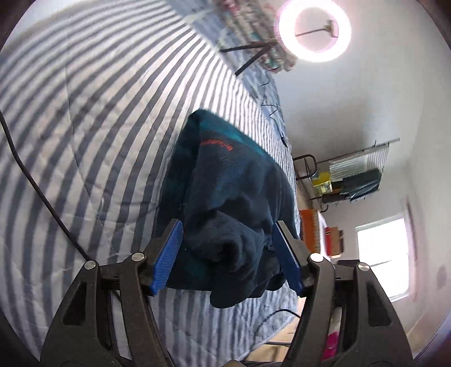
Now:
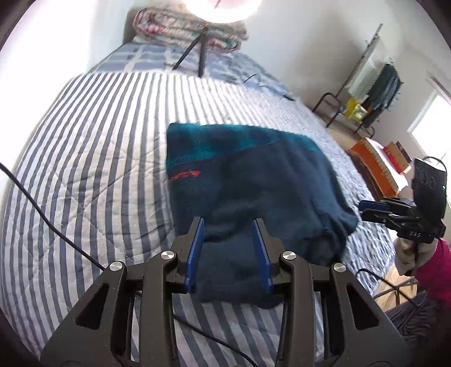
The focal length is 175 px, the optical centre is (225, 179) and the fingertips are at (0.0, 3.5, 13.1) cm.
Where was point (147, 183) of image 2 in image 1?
[152, 149]
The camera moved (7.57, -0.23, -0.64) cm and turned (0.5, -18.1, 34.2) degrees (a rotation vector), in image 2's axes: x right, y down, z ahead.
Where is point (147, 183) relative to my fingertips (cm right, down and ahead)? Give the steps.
Same point in image 1: (152, 149)
Lens distortion: small
Corrected for the turn = (152, 149) rotated by (-0.5, 18.1, -34.2) degrees = (205, 180)
Shift in x = 205 - 147 = 58 px
Pixels from centre = 205 - 225 = -20 px
Depth = (focal length * move right - pixels from centre * move ahead) / shift = (175 * 7.57 - (-20) * (-0.64)) / 58 = (1324.75 - 12.8) / 58 = 1311.95 / 58 = 22.6 cm
Right of the camera ≈ -10.7 cm
Down from the camera ≈ 0.5 cm
From the fingertips = (right, down, depth) - fingertips = (-10.7, 0.5, 22.6) - (0.0, 3.5, 13.1) = (-10.7, -3.0, 9.5) cm
Between the fingers? no
